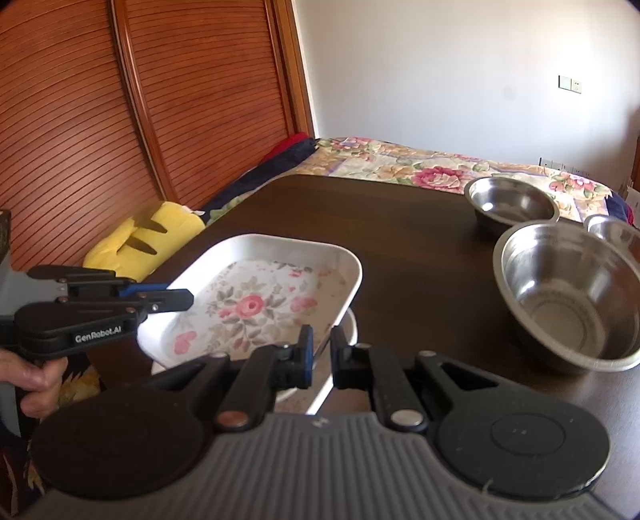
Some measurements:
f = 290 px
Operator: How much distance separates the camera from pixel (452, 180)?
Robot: Around 998 mm.
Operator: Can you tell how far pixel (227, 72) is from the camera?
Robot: Around 866 mm.
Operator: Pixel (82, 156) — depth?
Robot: Around 561 mm.
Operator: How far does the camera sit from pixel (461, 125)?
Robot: Around 1642 mm.
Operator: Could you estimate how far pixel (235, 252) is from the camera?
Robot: Around 222 mm.
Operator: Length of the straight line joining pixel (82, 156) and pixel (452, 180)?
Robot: Around 1219 mm.
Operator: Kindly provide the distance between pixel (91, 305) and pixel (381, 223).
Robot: Around 321 mm.
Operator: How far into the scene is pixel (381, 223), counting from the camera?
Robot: Around 364 mm.
